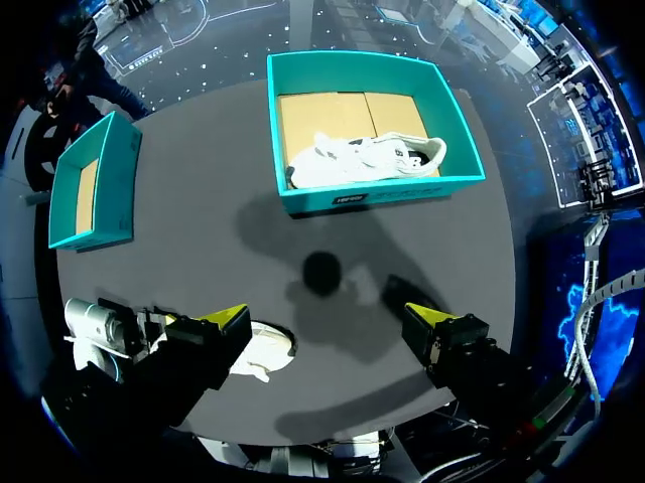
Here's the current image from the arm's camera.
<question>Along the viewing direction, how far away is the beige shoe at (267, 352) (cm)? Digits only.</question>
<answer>32.1</answer>
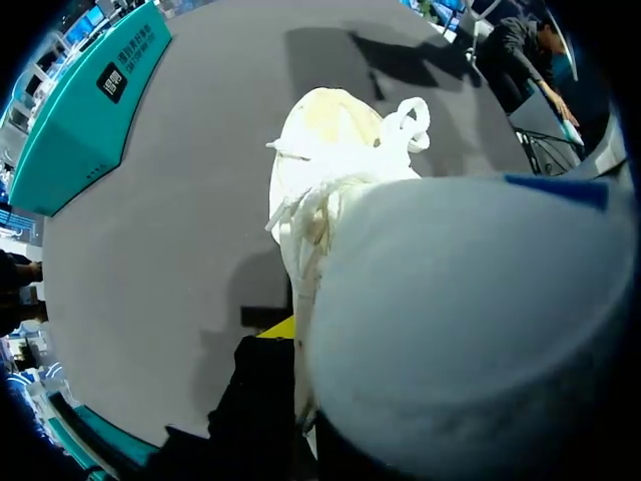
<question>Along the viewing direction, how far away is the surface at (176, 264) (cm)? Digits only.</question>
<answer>16.2</answer>
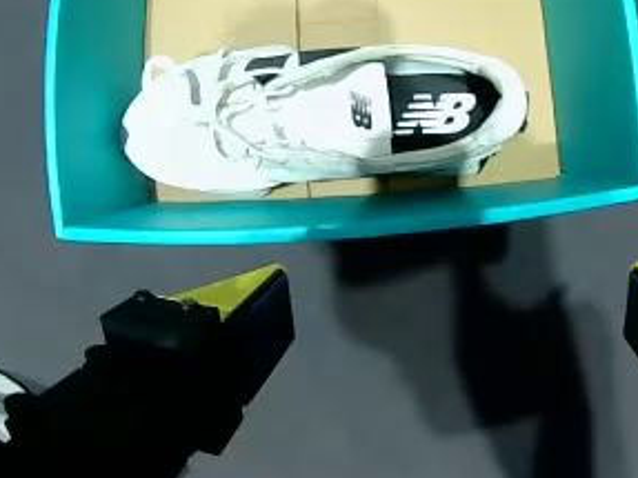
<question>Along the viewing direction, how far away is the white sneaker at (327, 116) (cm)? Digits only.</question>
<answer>27.3</answer>
